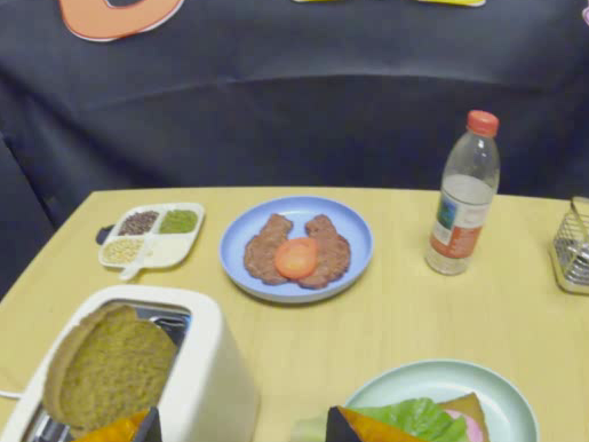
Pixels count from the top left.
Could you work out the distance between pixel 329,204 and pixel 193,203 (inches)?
About 9.2 inches, straight-line.
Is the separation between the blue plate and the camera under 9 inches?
No
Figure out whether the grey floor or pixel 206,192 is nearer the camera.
I don't see any grey floor in this image.
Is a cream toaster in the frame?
Yes
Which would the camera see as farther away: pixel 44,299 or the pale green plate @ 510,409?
The more distant is pixel 44,299.
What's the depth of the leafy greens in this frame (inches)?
That's 10.5 inches.
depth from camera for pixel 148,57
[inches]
Maybe 24.6 inches.
